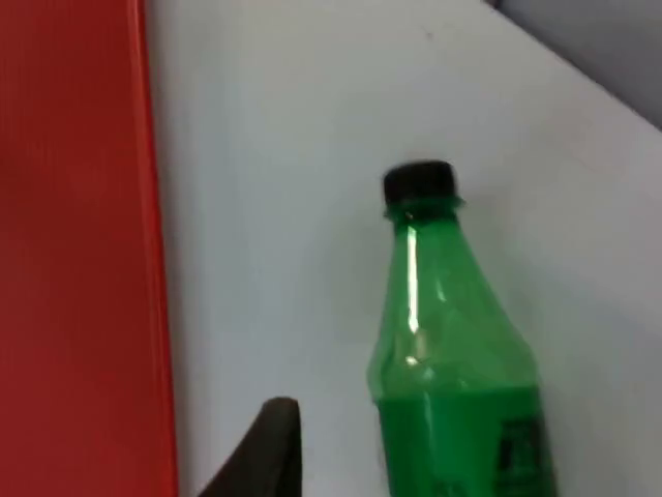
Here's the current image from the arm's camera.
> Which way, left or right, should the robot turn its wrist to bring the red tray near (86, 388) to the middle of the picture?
left
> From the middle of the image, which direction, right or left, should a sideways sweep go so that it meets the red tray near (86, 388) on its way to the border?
left
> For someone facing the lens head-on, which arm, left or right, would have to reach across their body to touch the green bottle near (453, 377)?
right
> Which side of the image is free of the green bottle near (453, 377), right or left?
left
